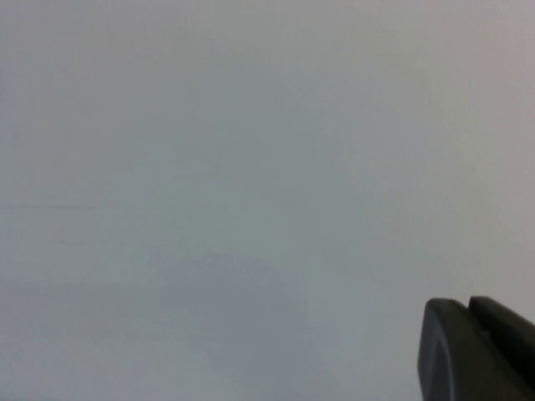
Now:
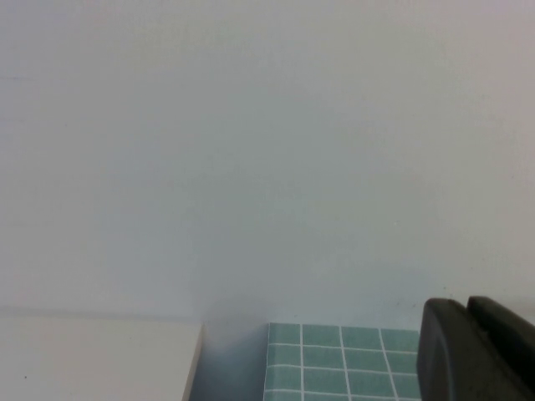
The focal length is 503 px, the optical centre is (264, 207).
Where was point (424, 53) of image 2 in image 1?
[458, 181]
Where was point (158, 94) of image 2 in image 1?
[205, 218]
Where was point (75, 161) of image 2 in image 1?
[129, 277]
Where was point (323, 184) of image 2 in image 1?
[364, 298]
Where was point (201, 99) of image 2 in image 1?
[245, 222]
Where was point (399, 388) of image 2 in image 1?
out of view
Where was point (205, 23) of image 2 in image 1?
[248, 157]
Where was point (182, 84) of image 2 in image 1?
[227, 209]
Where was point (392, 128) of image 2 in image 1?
[430, 248]
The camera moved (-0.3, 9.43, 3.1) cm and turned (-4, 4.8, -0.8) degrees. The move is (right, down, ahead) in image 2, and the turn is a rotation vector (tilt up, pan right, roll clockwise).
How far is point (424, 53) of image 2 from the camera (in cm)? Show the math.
Match in image 1: (458, 181)
Lens distortion: small
Without the rotation = (458, 181) rotated by (4, -4.8, 0.8) degrees = (413, 149)
Disparity in y = 149 - 53 = 96 px
Pixels from centre = 149 - 207 = -58 px
Depth = (focal length * move down - pixels from centre * move ahead) / disparity = (503 * 9.43 - (-58) * 3.1) / 96 = (4743.29 - (-179.8)) / 96 = 4923.09 / 96 = 51.3 cm
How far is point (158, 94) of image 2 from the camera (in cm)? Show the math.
Match in image 1: (205, 218)
Lens distortion: small
Without the rotation = (205, 218) rotated by (4, -4.8, 0.8) degrees = (162, 182)
Disparity in y = 182 - 94 = 88 px
Pixels from centre = 182 - 207 = -25 px
Depth = (focal length * move down - pixels from centre * move ahead) / disparity = (503 * 9.43 - (-25) * 3.1) / 88 = (4743.29 - (-77.5)) / 88 = 4820.79 / 88 = 54.8 cm
